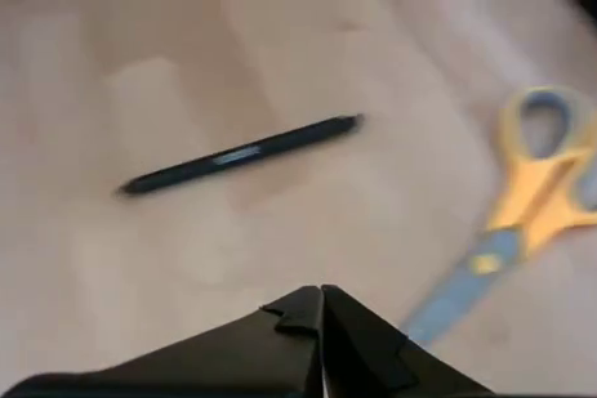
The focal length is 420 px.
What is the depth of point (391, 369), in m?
0.064
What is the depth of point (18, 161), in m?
0.266
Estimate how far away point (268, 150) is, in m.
0.239
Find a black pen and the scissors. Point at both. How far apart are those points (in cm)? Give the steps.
Black pen: at (317, 133), depth ~ 23.7 cm
Scissors: at (543, 206), depth ~ 20.7 cm
Difference in the image plane ~ 11.7 cm
Depth difference = 23.7 - 20.7 = 3.0 cm
Straight-line distance = sqrt(difference in the image plane**2 + depth difference**2) = sqrt(11.7**2 + 3.0**2) = 12.1 cm
